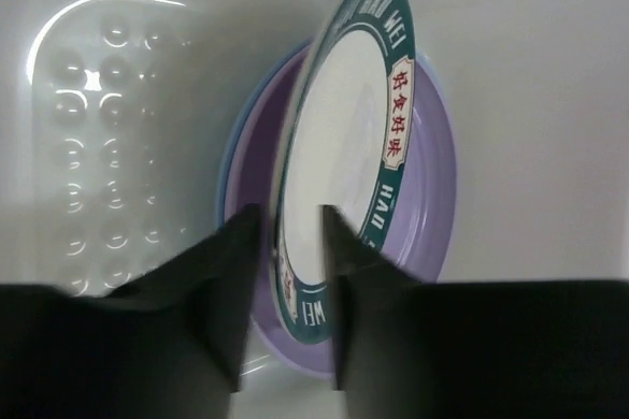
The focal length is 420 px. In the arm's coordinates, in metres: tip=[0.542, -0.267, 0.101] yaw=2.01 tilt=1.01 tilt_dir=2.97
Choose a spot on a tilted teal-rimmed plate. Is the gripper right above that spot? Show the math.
Tilted teal-rimmed plate: at (342, 150)
Where the gripper would land: (289, 211)
Offset right in the image ≈ 0.030 m
Offset up in the image ≈ 0.020 m
Image right, in the arm's axes = (cos(yaw), sin(yaw)) = (cos(2.01), sin(2.01)) = (-0.425, 0.905)
Image up, in the arm's axes = (-sin(yaw), cos(yaw)) = (-0.905, -0.425)
Move = offset right × image right + offset up × image up = 0.030 × (-0.425, 0.905) + 0.020 × (-0.905, -0.425) = (-0.031, 0.019) m
Goal = tip + move = (0.542, -0.267) + (-0.031, 0.019) = (0.511, -0.248) m
Distance to move = √((-0.031)² + 0.019²) = 0.036 m
Lined up (within 0.02 m)? 0.036 ≥ 0.02, so no
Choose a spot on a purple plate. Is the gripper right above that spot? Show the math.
Purple plate: at (430, 193)
Where the gripper would land: (289, 211)
Offset right in the image ≈ 0.154 m
Offset up in the image ≈ -0.019 m, after correcting for the viewing angle (in raw pixels, the point is above the landing spot)
Image right, in the arm's axes = (cos(yaw), sin(yaw)) = (cos(2.01), sin(2.01)) = (-0.425, 0.905)
Image up, in the arm's axes = (-sin(yaw), cos(yaw)) = (-0.905, -0.425)
Move = offset right × image right + offset up × image up = 0.154 × (-0.425, 0.905) + (-0.019) × (-0.905, -0.425) = (-0.048, 0.147) m
Goal = tip + move = (0.542, -0.267) + (-0.048, 0.147) = (0.494, -0.120) m
Distance to move = √((-0.048)² + 0.147²) = 0.155 m
Lined up (within 0.02 m)? 0.155 ≥ 0.02, so no
